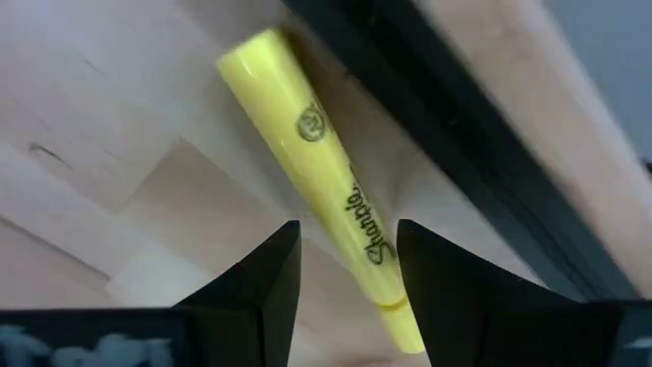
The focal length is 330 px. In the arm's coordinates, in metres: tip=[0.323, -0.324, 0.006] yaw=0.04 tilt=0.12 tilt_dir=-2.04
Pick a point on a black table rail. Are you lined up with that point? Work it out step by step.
Black table rail: pixel (447, 143)
Going straight down, the gripper lands at: (356, 238)
Gap right in the picture: about 0.023 m
Gap up in the picture: about 0.034 m
Picture right, in the arm's axes = (cos(yaw), sin(yaw)) = (cos(0.04), sin(0.04)) = (0.999, 0.040)
Picture up, in the arm's axes = (-sin(yaw), cos(yaw)) = (-0.040, 0.999)
Move = gap right * picture right + gap up * picture up = 0.023 * (0.999, 0.040) + 0.034 * (-0.040, 0.999) = (0.022, 0.035) m
Target = tip + move = (0.323, -0.324) + (0.022, 0.035) = (0.345, -0.289) m
Length of the move = sqrt(0.022^2 + 0.035^2) = 0.041 m
Lined up (within 0.02 m)? 0.041 >= 0.02, so no
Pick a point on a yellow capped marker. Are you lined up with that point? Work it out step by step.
Yellow capped marker: pixel (325, 174)
Going straight down, the gripper lands at: (356, 238)
Gap right in the picture: about -0.010 m
Gap up in the picture: about 0.025 m
Picture right, in the arm's axes = (cos(yaw), sin(yaw)) = (cos(0.04), sin(0.04)) = (0.999, 0.040)
Picture up, in the arm's axes = (-sin(yaw), cos(yaw)) = (-0.040, 0.999)
Move = gap right * picture right + gap up * picture up = -0.010 * (0.999, 0.040) + 0.025 * (-0.040, 0.999) = (-0.011, 0.025) m
Target = tip + move = (0.323, -0.324) + (-0.011, 0.025) = (0.312, -0.299) m
Length of the move = sqrt((-0.011)^2 + 0.025^2) = 0.027 m
Lined up (within 0.02 m)? 0.027 >= 0.02, so no
